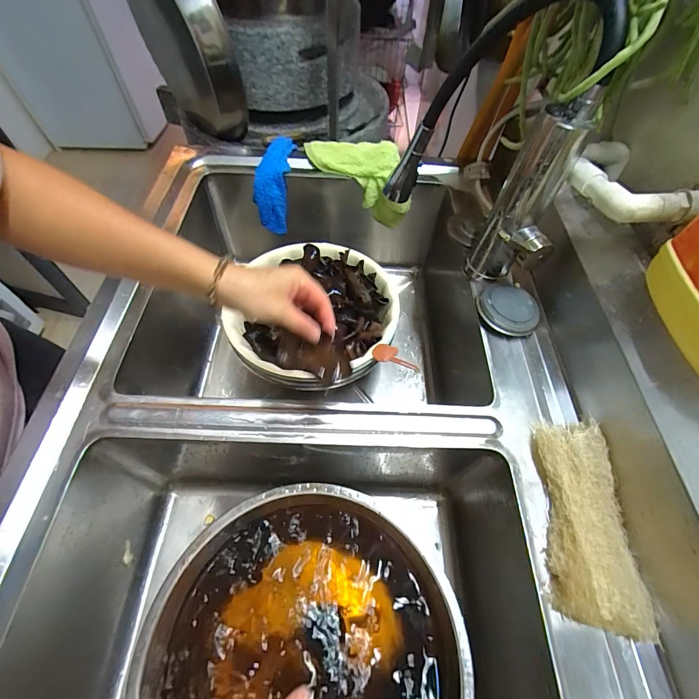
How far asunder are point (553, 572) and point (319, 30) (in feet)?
3.575

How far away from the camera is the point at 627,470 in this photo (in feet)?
1.170

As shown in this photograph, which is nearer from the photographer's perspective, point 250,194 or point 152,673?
point 152,673

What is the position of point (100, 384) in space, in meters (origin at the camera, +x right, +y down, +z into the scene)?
(-0.286, 0.040, 0.412)

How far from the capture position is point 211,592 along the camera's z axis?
42.3 centimetres

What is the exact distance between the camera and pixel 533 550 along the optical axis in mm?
344

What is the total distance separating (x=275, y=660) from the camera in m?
0.389

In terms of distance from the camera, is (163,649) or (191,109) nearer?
(163,649)

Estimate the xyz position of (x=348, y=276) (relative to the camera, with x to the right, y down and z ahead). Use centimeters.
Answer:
(-0.1, -13.0, 63.7)

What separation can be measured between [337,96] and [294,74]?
0.162m

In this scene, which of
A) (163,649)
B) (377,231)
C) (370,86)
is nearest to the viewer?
(163,649)

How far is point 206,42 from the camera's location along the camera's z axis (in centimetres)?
76.8

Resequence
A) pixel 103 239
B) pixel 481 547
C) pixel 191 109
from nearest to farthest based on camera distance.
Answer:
pixel 103 239, pixel 481 547, pixel 191 109

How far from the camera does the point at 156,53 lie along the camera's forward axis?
3.175 feet

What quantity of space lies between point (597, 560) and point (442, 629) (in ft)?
0.679

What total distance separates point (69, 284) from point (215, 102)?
2.829ft

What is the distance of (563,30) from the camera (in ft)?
1.677

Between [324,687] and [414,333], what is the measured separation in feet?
1.817

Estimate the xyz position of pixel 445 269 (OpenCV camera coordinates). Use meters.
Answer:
(0.214, -0.180, 0.803)

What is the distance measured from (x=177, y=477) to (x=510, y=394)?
19.17 inches

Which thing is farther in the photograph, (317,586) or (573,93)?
(317,586)

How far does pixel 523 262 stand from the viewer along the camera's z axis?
0.451 metres

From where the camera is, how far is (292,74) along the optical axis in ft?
2.899
